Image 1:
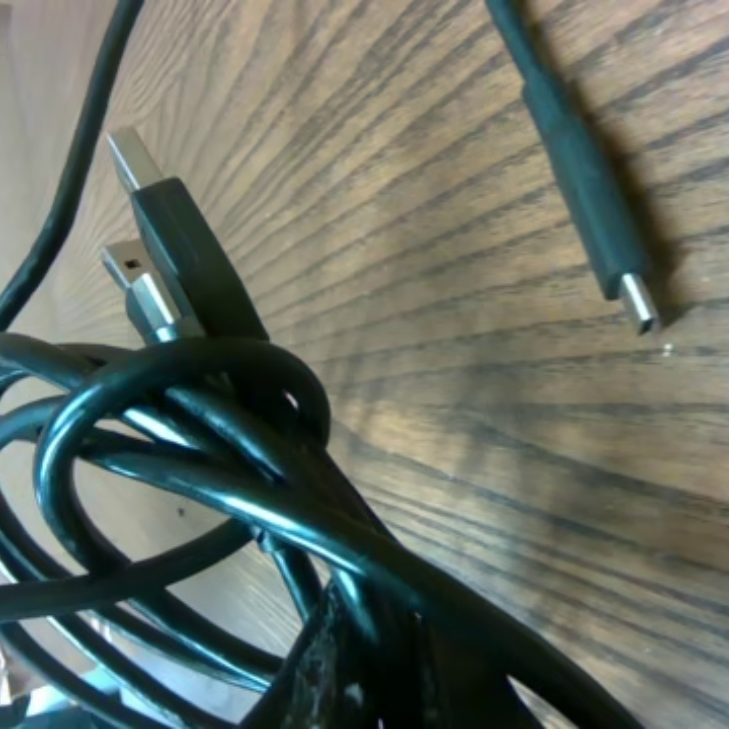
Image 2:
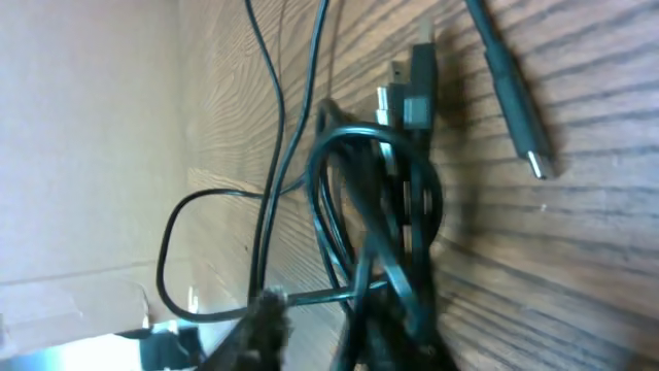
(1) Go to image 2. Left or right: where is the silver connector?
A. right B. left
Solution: A
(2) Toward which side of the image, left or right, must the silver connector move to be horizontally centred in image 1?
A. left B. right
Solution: A
